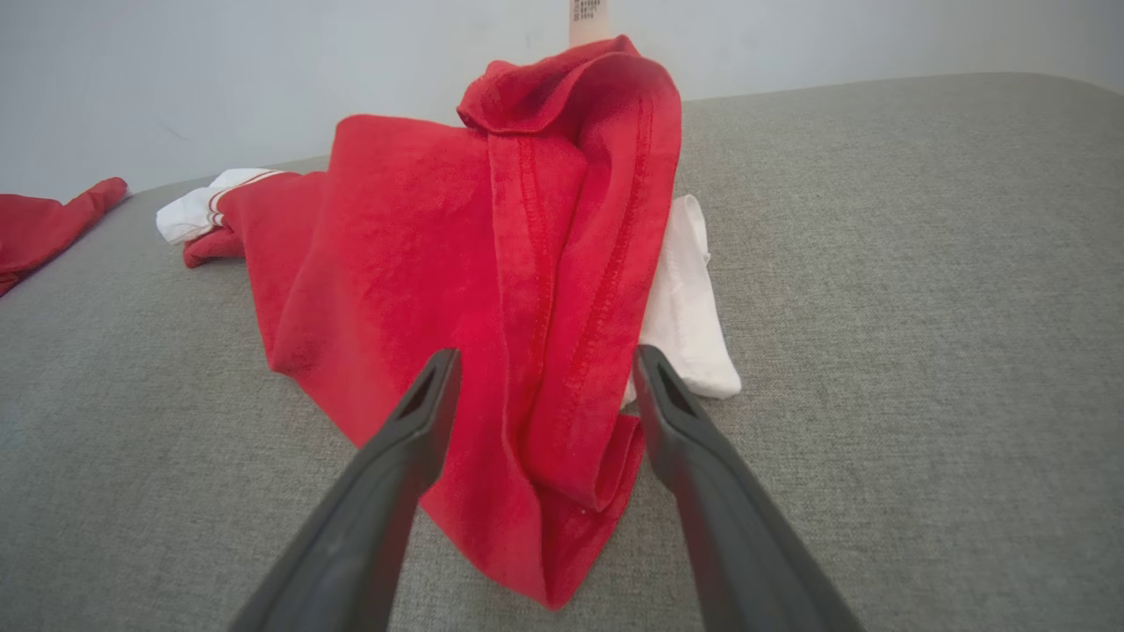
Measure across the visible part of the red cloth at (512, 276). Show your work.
Real size ≈ 18.3 cm
Edge pixels: (353, 441), (679, 104)
Size in pixels = √((679 - 353)² + (441 - 104)²) = 469 px
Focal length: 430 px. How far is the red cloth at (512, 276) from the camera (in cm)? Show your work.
Distance = focal length × real size / size in pixels = 430 × 18.3 / 469 = 16.8 cm
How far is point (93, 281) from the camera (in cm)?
29.4
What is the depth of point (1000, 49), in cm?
41.6
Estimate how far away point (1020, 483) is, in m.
0.121
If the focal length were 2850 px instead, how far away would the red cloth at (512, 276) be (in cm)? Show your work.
Distance = focal length × real size / size in pixels = 2850 × 18.3 / 469 = 111.2 cm
